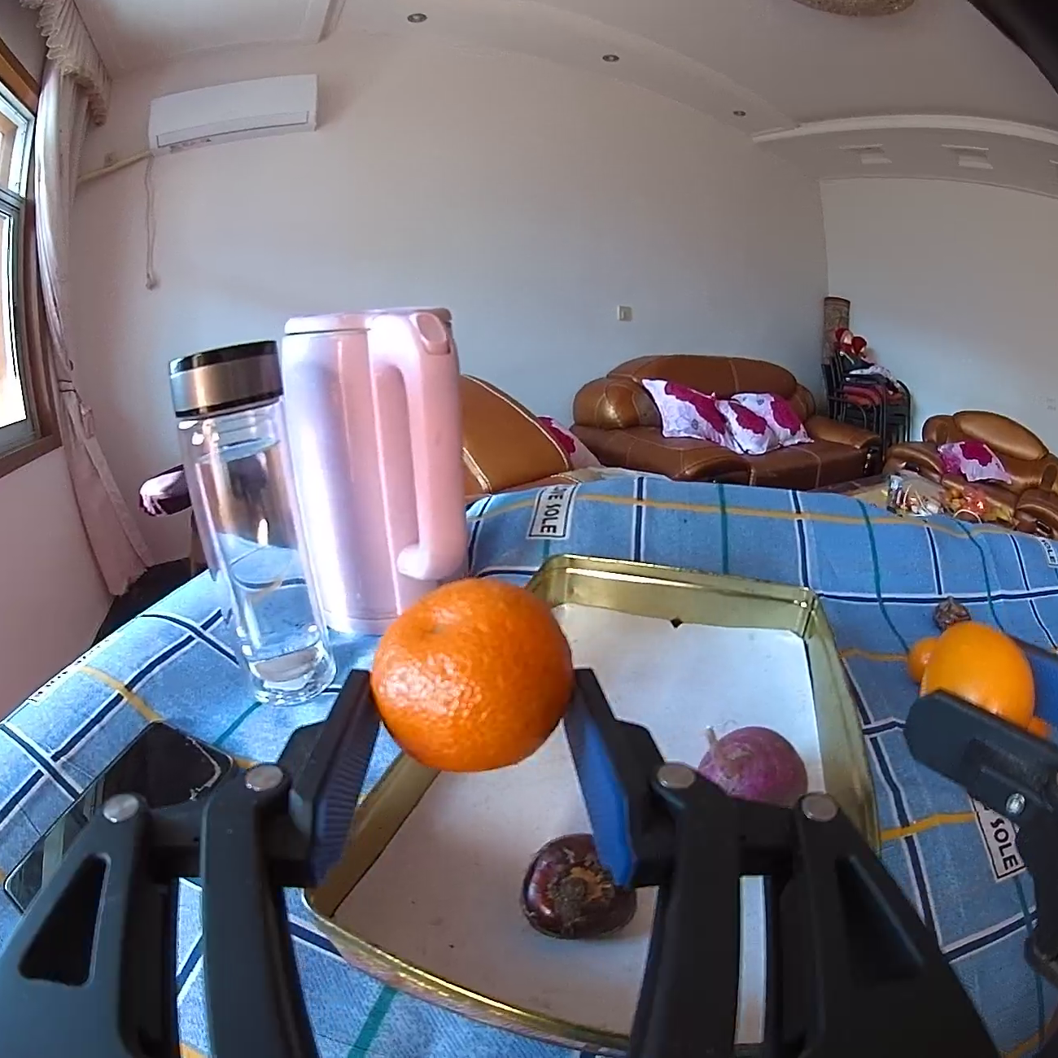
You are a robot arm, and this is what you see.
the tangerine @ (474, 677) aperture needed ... 45 mm
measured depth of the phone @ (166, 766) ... 223 mm
